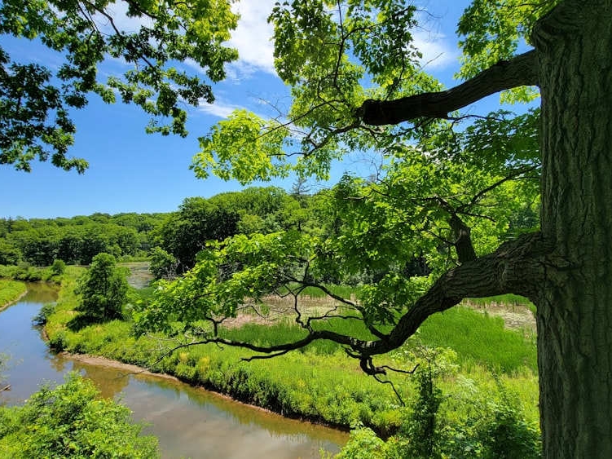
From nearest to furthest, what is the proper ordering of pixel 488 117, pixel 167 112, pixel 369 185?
pixel 488 117, pixel 369 185, pixel 167 112

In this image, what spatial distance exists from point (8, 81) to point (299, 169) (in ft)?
13.5

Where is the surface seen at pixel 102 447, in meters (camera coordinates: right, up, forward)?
(-3.38, -3.61, 4.67)

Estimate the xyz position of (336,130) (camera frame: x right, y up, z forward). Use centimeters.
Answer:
(34, 118, 347)

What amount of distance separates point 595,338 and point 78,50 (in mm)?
6217

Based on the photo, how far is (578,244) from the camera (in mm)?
1378

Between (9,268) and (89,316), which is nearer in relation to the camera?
(89,316)

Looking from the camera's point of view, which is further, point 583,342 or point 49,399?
point 49,399

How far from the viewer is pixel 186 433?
7.96m

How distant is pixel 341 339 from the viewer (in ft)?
10.6

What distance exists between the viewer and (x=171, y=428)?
8.17 m

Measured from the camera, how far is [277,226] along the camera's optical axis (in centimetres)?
2908

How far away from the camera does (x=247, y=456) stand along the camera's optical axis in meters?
7.13

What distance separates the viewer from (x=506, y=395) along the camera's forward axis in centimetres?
497

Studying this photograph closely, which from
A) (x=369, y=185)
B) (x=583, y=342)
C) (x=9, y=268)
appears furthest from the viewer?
(x=9, y=268)

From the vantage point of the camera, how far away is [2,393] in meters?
9.63

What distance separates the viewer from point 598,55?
1.39 meters

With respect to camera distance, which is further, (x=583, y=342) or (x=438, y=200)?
(x=438, y=200)

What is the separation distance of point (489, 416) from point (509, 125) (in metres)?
4.08

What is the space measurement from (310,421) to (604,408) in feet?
28.1

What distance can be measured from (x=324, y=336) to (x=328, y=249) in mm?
1099

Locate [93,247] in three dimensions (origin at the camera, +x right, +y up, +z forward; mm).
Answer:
(-41253, -3483, 54450)

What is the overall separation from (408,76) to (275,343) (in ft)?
36.2
